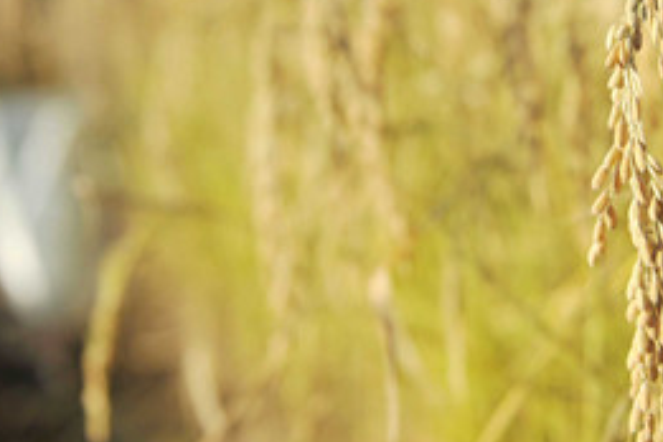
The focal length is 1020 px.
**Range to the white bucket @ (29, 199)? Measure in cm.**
196.4 centimetres

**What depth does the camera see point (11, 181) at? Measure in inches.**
78.3 inches

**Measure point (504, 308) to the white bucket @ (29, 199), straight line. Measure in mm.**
1312 millimetres

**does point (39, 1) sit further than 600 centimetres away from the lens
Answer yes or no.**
no

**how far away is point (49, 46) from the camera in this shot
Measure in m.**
2.304 metres

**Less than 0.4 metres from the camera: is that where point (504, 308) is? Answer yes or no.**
no

